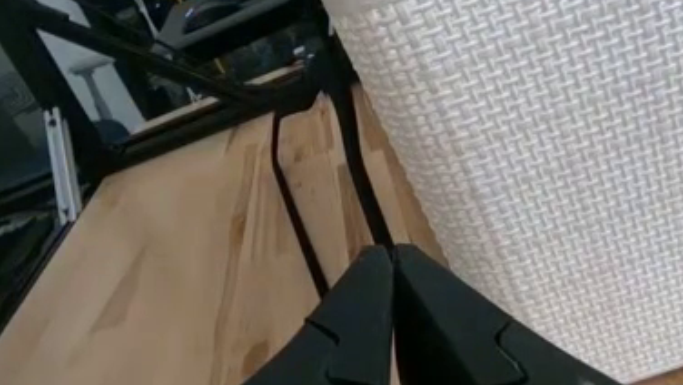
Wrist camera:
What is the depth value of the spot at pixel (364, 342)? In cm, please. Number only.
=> 6.8
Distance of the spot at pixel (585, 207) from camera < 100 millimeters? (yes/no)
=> no
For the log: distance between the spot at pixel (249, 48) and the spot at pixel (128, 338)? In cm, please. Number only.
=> 87.2
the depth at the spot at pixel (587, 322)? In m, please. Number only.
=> 0.230
